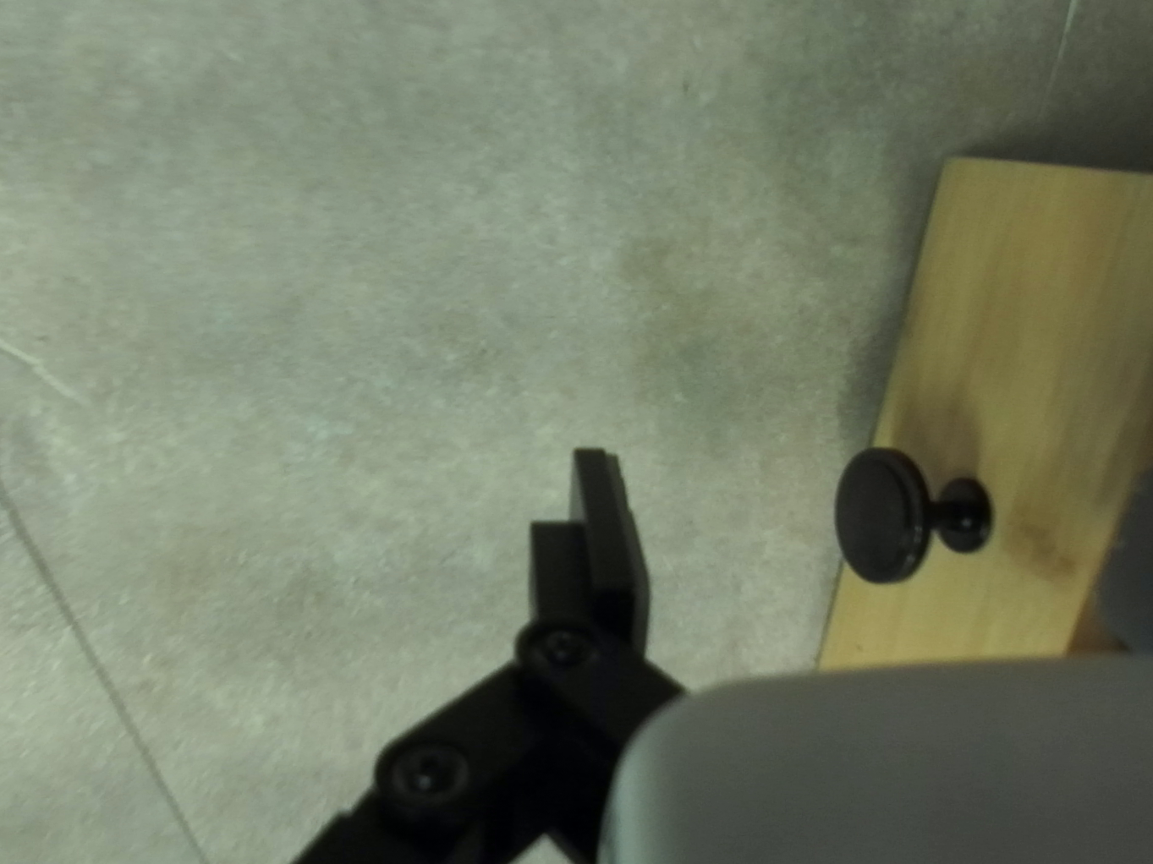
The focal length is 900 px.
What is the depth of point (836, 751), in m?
0.074
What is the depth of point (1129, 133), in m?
0.230
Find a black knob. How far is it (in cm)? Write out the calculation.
Pixel: (886, 515)
Endpoints: (886, 582), (925, 481)
Size in pixels = √((925 - 886)² + (582 - 481)²) = 108 px
Real size ≈ 2.4 cm
Depth = focal length · real size / size in pixels = 900 · 2.4 / 108 = 20.0 cm
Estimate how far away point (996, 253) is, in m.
0.198
